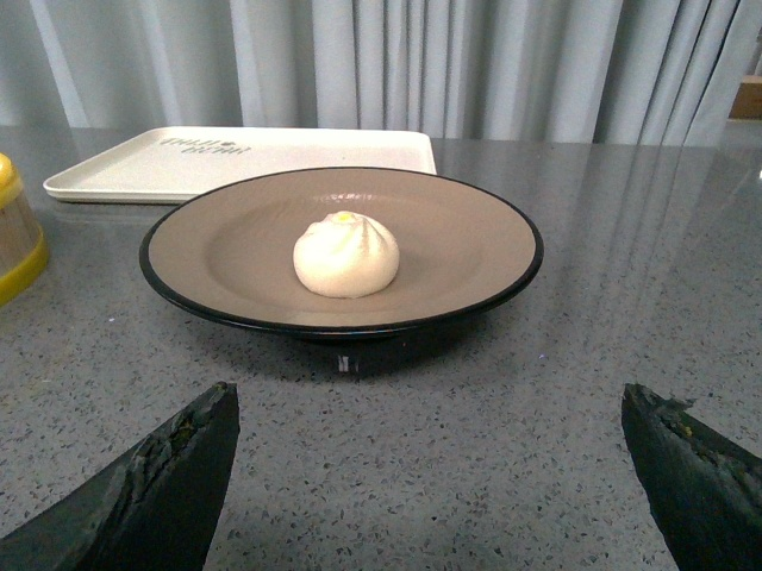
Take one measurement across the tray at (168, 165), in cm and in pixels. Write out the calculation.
Real size: about 37.9 cm
Edges: (77, 165), (433, 165)
Size in the image = 433 - 77 = 356 px
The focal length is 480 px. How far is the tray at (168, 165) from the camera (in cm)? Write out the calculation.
Distance from the camera = focal length * real size / size in the image = 480 * 37.9 / 356 = 51.1 cm
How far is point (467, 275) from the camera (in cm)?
26.6
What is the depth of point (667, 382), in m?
0.236
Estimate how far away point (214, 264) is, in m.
0.277
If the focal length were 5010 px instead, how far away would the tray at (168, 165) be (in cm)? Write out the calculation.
Distance from the camera = focal length * real size / size in the image = 5010 * 37.9 / 356 = 533.4 cm
